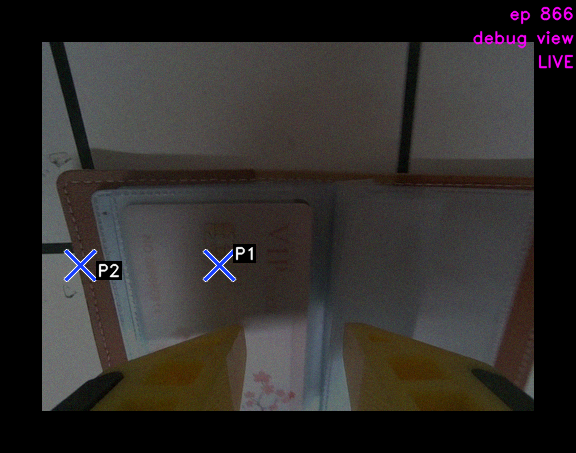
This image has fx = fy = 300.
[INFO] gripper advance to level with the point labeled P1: 1.1 cm
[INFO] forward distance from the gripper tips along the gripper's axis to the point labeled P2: 1.5 cm
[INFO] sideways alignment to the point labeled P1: Left by 2.3 cm
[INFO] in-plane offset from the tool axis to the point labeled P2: Left by 7.0 cm and up by 1.7 cm
